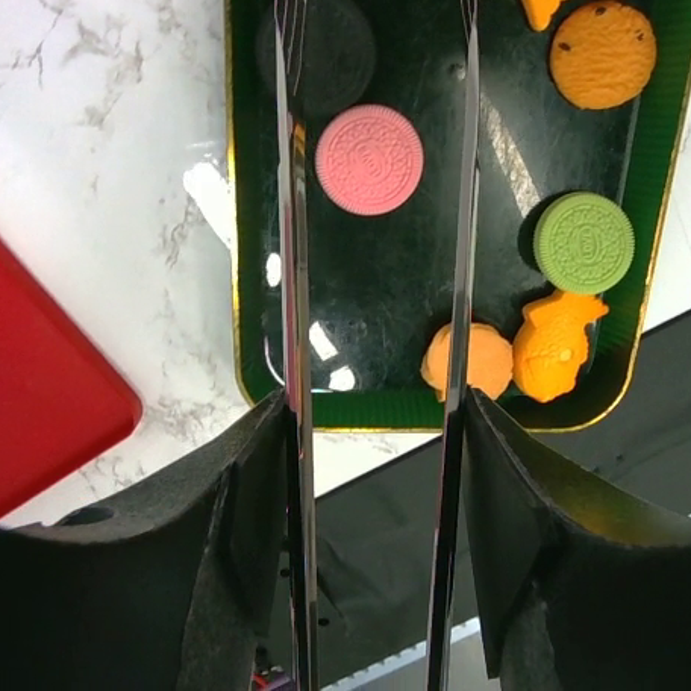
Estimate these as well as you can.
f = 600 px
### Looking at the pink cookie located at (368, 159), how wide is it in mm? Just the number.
44

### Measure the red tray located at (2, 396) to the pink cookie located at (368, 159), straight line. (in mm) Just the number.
203

